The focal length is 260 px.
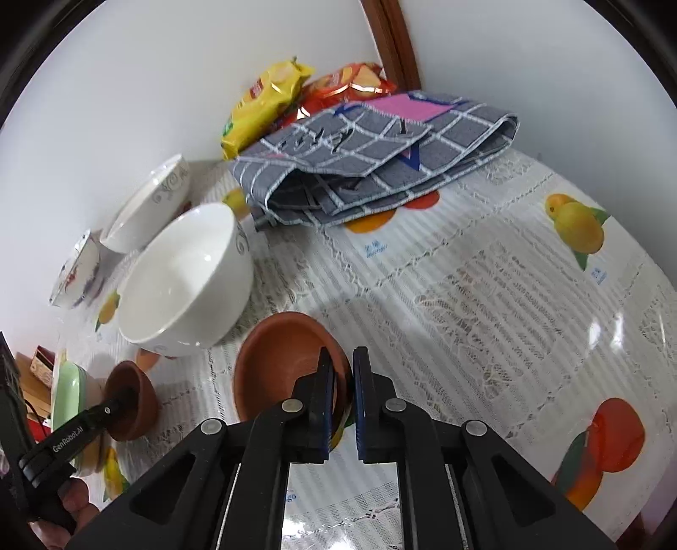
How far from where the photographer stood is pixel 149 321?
0.530 ft

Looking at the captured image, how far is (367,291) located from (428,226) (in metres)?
0.068

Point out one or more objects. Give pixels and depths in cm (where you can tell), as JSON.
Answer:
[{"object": "folded grey checked cloth", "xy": [381, 157], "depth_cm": 19.8}, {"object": "fruit-print lace tablecloth", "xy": [508, 296]}]

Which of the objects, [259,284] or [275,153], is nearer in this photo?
[259,284]

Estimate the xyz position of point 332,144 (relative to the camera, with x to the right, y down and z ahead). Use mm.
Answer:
(-11, -146, 235)

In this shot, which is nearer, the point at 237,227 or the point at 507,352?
the point at 507,352

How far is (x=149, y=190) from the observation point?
1.190ft

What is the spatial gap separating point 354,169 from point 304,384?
168mm

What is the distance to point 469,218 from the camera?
0.175 meters

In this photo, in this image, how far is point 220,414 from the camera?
5.79 inches

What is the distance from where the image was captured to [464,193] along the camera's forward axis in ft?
0.621

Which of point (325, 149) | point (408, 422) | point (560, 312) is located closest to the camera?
point (408, 422)

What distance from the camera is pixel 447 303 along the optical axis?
147 mm

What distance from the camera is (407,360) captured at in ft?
0.446

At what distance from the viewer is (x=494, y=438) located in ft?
0.189

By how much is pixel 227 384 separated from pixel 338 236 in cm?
13.7

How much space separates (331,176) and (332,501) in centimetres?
22.8

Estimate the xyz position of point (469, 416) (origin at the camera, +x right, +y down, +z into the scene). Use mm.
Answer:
(63, 64, 109)
